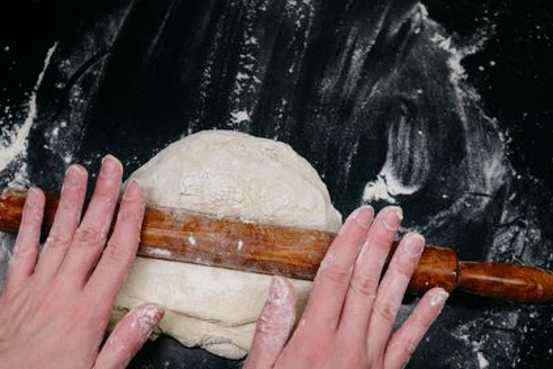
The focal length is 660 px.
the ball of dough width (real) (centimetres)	14
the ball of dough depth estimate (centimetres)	44
